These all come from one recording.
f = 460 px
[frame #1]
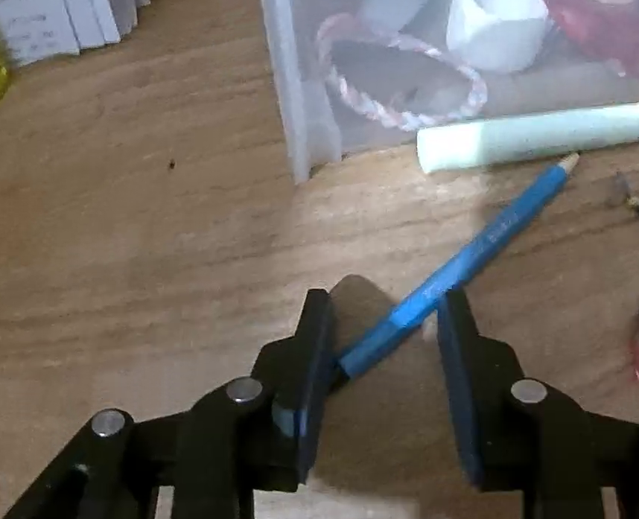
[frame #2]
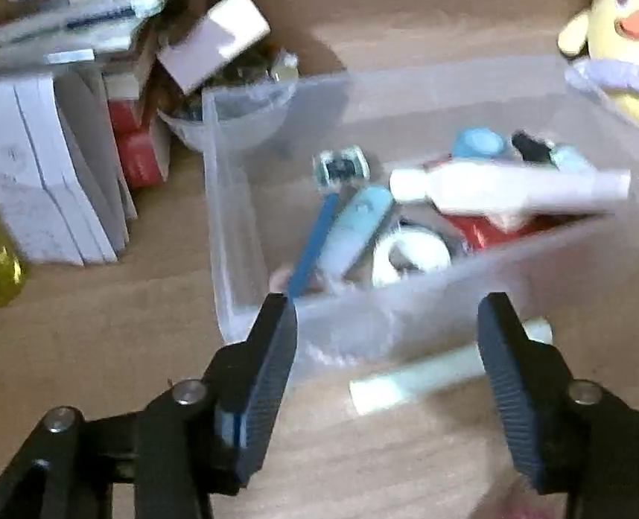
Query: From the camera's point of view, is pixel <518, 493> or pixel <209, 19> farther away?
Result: pixel <209, 19>
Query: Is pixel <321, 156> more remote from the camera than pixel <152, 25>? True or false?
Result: true
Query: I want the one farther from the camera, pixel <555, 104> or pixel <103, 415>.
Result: pixel <555, 104>
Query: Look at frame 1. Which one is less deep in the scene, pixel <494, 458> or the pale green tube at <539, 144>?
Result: pixel <494, 458>
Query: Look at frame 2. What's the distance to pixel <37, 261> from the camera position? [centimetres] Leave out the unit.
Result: 28.1
